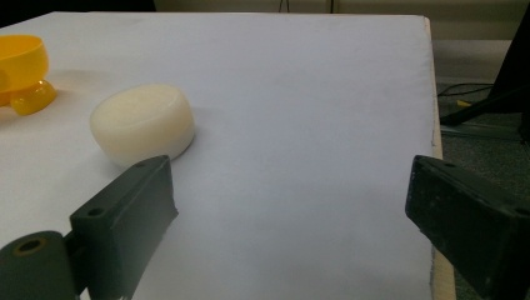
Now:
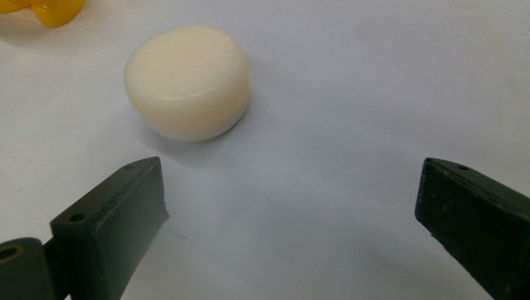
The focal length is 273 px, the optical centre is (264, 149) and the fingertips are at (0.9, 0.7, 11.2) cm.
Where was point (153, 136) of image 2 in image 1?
[114, 169]
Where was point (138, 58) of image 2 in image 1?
[101, 106]
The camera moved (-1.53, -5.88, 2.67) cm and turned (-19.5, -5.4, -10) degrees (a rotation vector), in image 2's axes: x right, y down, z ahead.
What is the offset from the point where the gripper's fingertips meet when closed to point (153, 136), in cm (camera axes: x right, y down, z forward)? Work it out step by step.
In image 1: (114, 169)
Lens distortion: small
Corrected for the turn = (114, 169) rotated by (19.5, 5.4, 10) degrees = (147, 51)
Shift in y = 51 − 136 = -85 px
Pixels from centre = 51 − 149 = -98 px
Depth = (focal length × move down − pixels from centre × move ahead) / shift = (273 × (-5.88) − (-98) × 2.67) / (-85) = (-1605.24 − (-261.66)) / (-85) = -1343.58 / (-85) = 15.8 cm
Right of the camera = (x − centre x) × depth / focal length = (153 − 264) × 15.8 / 273 = -6.4 cm
Down from the camera = (y − centre y) × depth / focal length = (136 − 149) × 15.8 / 273 = -0.8 cm
Offset = (right, down, depth) − fingertips = (-6.4, -0.8, 15.8) − (0.9, 0.7, 11.2) = (-7.3, -1.5, 4.6) cm
Is that point where the fingertips would close? no
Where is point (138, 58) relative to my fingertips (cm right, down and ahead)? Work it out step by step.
In image 1: (101, 106)
Lens distortion: small
Corrected for the turn = (101, 106) rotated by (19.5, 5.4, 10) degrees = (134, -23)
Shift in y = -23 − 58 = -81 px
Pixels from centre = -23 − 149 = -172 px
Depth = (focal length × move down − pixels from centre × move ahead) / shift = (273 × (-5.88) − (-172) × 2.67) / (-81) = (-1605.24 − (-459.24)) / (-81) = -1146 / (-81) = 14.1 cm
Right of the camera = (x − centre x) × depth / focal length = (138 − 264) × 14.1 / 273 = -6.5 cm
Down from the camera = (y − centre y) × depth / focal length = (58 − 149) × 14.1 / 273 = -4.7 cm
Offset = (right, down, depth) − fingertips = (-6.5, -4.7, 14.1) − (0.9, 0.7, 11.2) = (-7.4, -5.4, 2.9) cm
Is that point where the fingertips would close? no
